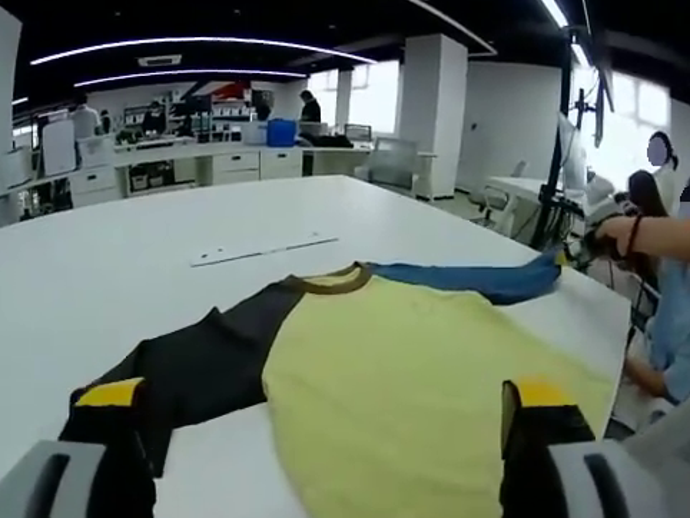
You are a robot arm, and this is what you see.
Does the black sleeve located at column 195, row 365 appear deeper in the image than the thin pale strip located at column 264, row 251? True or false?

False

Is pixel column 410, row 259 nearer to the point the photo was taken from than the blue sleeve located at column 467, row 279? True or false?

False

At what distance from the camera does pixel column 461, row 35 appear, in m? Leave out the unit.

3.56

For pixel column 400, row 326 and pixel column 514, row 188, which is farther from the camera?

pixel column 514, row 188

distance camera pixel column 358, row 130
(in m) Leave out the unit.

4.60

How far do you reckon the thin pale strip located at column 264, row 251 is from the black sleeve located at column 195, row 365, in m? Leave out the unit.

0.29

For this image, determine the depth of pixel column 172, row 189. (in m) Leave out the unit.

3.86

